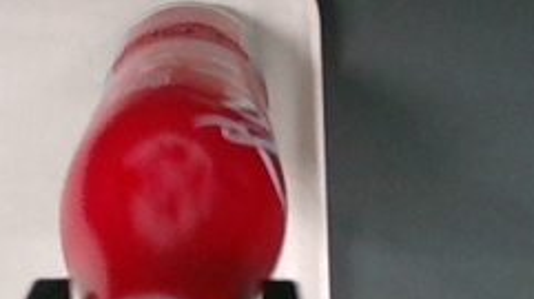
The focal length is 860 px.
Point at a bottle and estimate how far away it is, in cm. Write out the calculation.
Position in the image: (173, 193)
Edge pixels: (69, 265), (273, 267)
Apparent span = sqrt((273 - 69)^2 + (267 - 265)^2) = 204 px
Actual span: about 3.8 cm
Distance from the camera = focal length * actual span / apparent span = 860 * 3.8 / 204 = 16.0 cm
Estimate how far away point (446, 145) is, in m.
0.291
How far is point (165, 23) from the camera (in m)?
0.262
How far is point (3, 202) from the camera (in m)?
0.306
